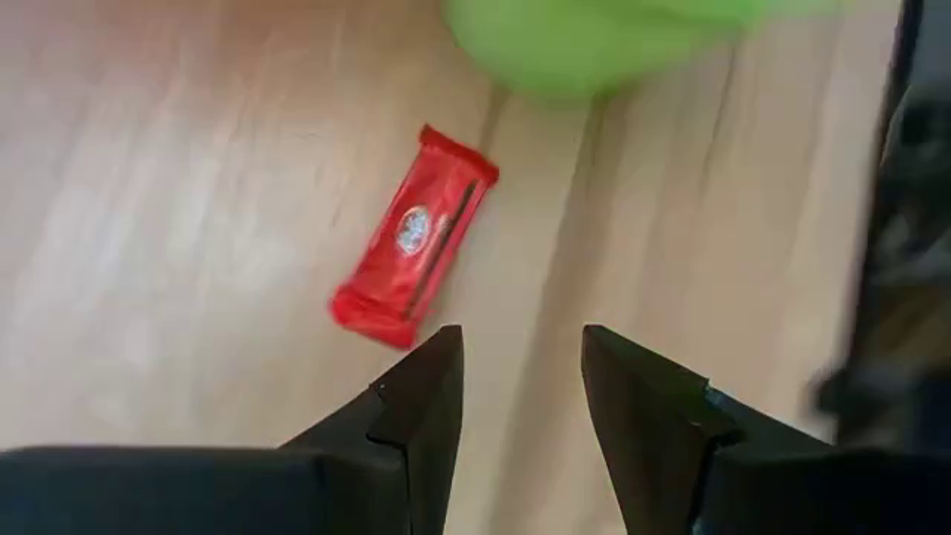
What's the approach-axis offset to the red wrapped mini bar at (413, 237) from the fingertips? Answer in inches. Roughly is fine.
4 in
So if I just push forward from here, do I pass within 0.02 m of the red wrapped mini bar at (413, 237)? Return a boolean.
false
